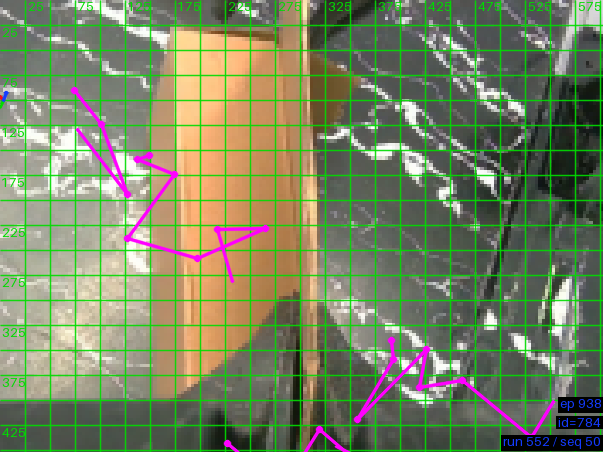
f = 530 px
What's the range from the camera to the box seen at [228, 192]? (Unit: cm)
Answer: 21.8 centimeters
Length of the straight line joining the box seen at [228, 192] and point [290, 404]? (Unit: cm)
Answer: 14.2 centimeters
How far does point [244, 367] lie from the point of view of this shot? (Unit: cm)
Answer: 9.3 centimeters
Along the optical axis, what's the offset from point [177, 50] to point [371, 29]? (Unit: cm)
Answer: 18.2 centimeters
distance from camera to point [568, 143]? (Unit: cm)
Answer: 43.3 centimeters
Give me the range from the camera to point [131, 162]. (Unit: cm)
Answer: 31.4 centimeters
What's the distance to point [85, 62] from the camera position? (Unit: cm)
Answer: 32.8 centimeters
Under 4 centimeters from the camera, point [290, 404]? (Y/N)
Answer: N
